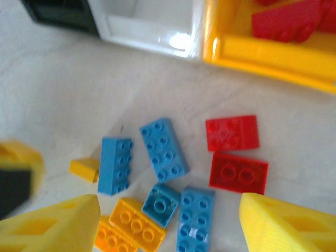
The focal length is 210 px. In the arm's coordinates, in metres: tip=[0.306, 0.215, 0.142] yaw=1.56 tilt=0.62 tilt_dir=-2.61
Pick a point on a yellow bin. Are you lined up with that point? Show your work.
Yellow bin: pixel (262, 57)
Going straight down, the gripper lands at: (207, 170)
Offset right in the image: about 0.049 m
Offset up in the image: about 0.094 m
Image right, in the arm's axes = (cos(yaw), sin(yaw)) = (cos(1.56), sin(1.56)) = (0.011, 1.000)
Image up, in the arm's axes = (-sin(yaw), cos(yaw)) = (-1.000, 0.011)
Move = offset right * image right + offset up * image up = 0.049 * (0.011, 1.000) + 0.094 * (-1.000, 0.011) = (-0.093, 0.050) m
New position = tip + move = (0.306, 0.215) + (-0.093, 0.050) = (0.213, 0.265) m
Length of the move = sqrt((-0.093)^2 + 0.050^2) = 0.106 m
Lined up (within 0.02 m)? 0.106 >= 0.02, so no
